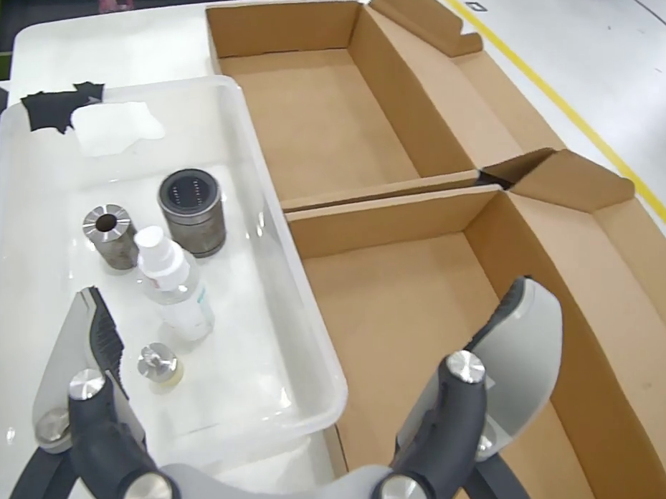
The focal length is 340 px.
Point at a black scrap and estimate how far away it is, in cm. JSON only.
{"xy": [51, 105], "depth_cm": 27.9}
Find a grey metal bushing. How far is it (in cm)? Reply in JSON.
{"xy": [105, 236], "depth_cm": 27.8}
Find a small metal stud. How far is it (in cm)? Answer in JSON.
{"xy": [158, 366], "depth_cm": 23.9}
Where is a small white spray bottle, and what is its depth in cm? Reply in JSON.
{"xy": [173, 283], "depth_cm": 20.7}
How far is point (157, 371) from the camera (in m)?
0.239
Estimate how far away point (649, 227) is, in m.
0.386
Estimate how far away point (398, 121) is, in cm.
42.1
